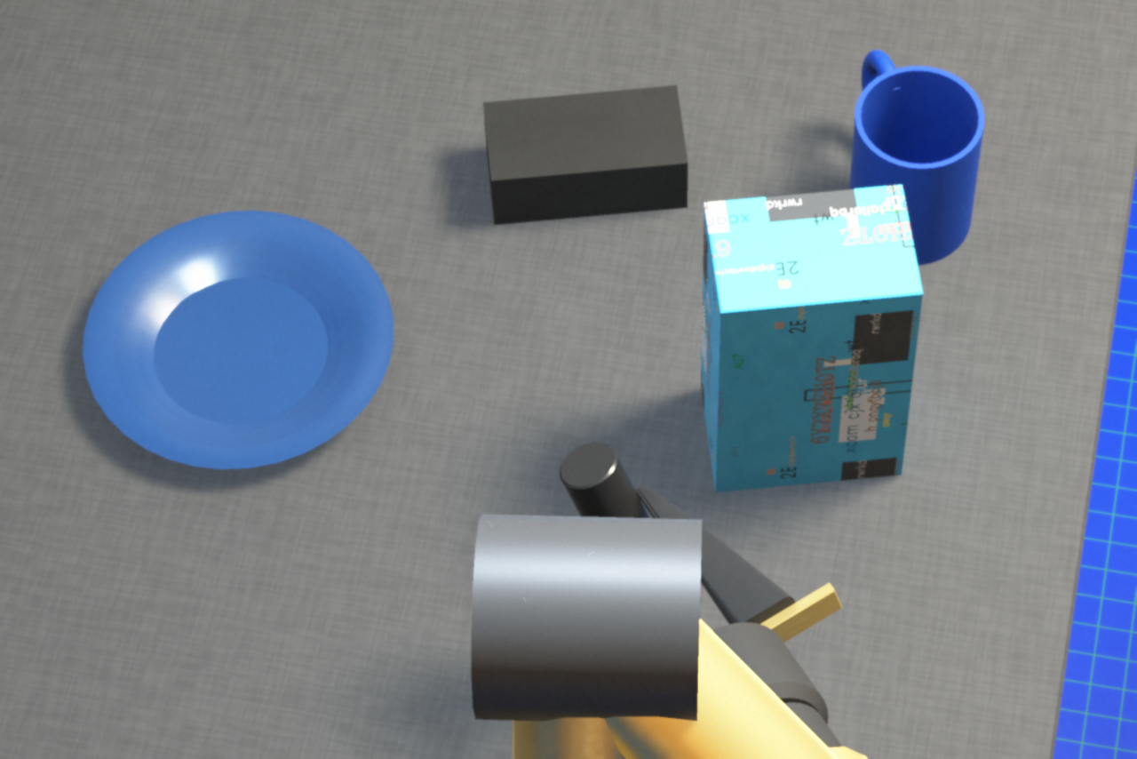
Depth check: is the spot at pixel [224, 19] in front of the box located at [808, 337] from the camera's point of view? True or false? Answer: False.
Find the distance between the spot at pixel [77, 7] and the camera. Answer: 193 centimetres.
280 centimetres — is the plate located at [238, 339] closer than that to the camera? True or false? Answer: True.
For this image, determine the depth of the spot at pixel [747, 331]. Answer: 162 centimetres.
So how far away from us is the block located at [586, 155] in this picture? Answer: 181 centimetres.
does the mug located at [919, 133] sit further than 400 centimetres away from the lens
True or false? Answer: False.
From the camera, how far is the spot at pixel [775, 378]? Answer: 165 centimetres.
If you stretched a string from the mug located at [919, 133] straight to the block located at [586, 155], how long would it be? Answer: 18 centimetres.
